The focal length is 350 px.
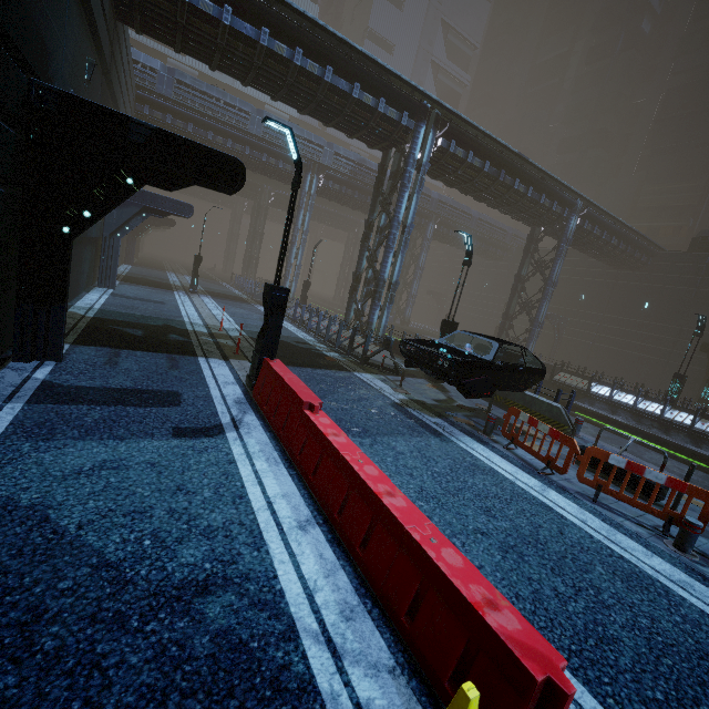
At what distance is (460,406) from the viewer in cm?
1140

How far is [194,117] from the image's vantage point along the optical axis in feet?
81.5

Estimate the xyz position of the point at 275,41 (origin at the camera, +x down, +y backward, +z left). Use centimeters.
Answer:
(-1181, -1338, 299)

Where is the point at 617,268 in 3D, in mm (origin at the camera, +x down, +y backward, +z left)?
(-7856, -32438, -24075)

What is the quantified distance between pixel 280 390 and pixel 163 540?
3357 millimetres

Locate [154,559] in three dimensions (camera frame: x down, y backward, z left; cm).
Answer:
(193, -333, 188)

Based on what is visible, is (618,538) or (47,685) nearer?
(47,685)

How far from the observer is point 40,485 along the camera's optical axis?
3889 millimetres

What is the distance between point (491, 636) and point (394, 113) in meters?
19.1

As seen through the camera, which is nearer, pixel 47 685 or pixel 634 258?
pixel 47 685

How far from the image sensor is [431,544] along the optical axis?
324 cm

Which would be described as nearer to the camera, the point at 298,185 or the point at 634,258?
the point at 298,185

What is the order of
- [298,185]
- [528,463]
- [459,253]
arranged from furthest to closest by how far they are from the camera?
[459,253] → [528,463] → [298,185]

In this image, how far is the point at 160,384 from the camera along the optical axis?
24.1 ft

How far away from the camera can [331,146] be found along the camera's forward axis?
97.9 feet

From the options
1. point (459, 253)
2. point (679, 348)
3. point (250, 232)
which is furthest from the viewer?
point (459, 253)

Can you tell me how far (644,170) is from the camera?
45.5 m

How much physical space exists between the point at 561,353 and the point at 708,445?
2192 cm

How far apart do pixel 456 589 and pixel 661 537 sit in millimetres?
5691

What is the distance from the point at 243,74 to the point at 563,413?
17.6 meters

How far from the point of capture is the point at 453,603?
2.82 meters

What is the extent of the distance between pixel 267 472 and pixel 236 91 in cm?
5741

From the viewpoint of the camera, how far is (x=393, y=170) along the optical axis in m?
19.8
